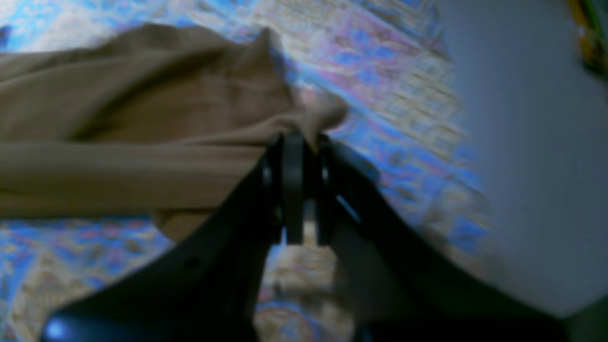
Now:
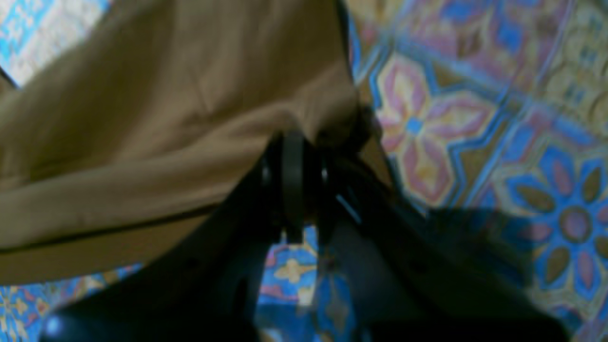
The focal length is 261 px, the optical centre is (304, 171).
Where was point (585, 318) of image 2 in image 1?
hidden
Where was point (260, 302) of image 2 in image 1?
hidden
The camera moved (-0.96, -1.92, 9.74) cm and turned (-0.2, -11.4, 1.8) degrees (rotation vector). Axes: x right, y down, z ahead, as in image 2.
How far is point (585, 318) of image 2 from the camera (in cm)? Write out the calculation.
Match in image 1: hidden, so can't triangulate
Estimated depth ≈ 11.6 cm
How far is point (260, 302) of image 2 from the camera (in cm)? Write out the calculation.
Match in image 1: hidden, so can't triangulate
Estimated depth ≈ 14.4 cm
